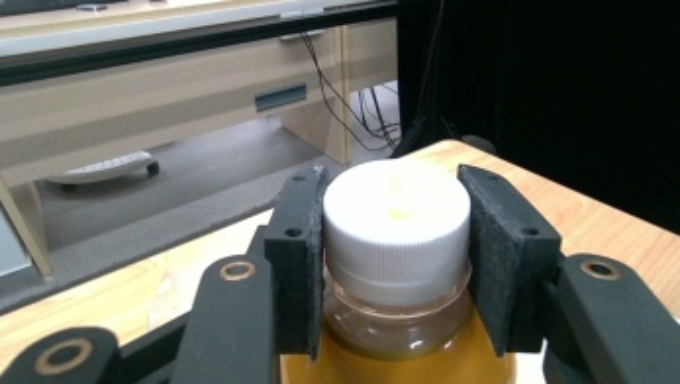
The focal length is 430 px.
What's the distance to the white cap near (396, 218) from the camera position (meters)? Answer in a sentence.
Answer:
It's 0.09 m away.
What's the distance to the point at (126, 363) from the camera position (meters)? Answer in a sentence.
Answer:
It's about 0.06 m away.
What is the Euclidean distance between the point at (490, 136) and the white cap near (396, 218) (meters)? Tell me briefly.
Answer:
Approximately 1.77 m.
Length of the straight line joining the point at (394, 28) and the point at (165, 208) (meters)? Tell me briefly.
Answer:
About 1.18 m, straight-line.
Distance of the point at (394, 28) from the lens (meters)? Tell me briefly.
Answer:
Roughly 1.75 m from the viewpoint.
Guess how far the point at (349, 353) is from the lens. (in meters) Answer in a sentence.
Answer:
It's roughly 0.09 m from the lens.
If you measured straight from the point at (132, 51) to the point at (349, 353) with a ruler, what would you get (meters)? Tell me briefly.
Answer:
1.04 m
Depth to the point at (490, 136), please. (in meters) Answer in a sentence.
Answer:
The depth is 1.73 m.
